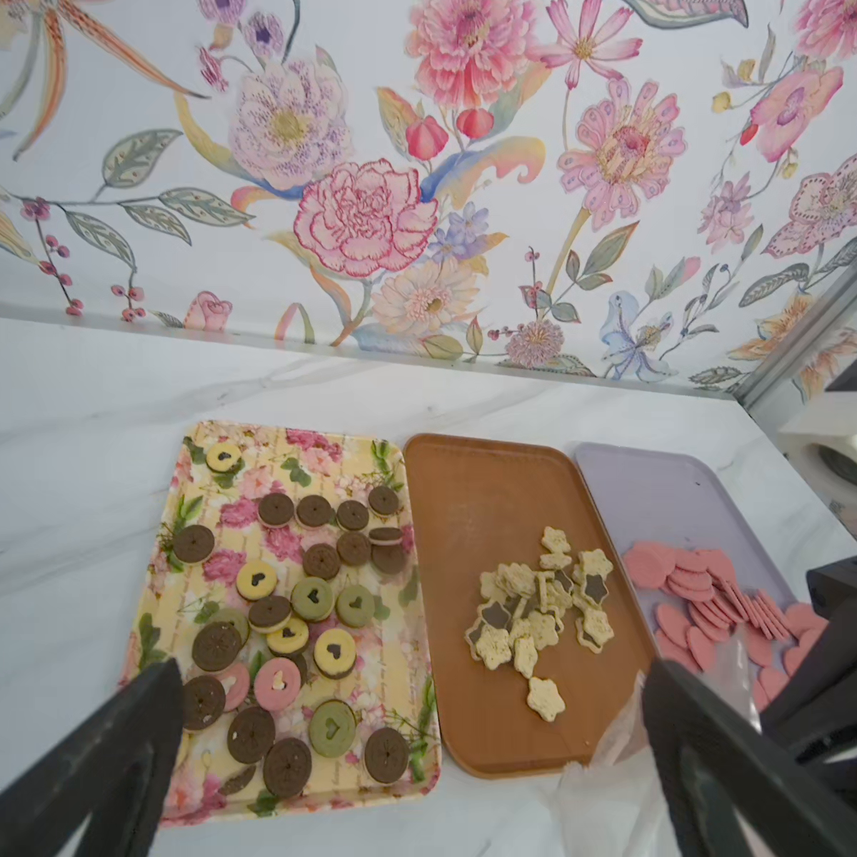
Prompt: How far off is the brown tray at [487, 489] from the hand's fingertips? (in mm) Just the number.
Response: 441

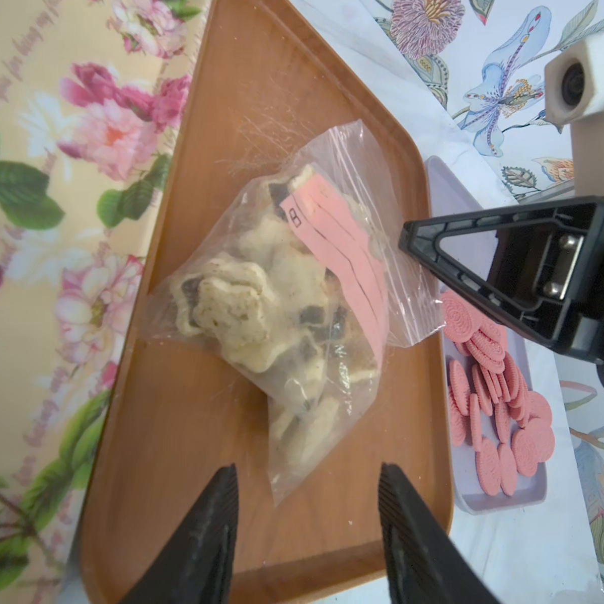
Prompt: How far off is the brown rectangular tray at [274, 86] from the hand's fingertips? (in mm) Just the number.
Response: 207

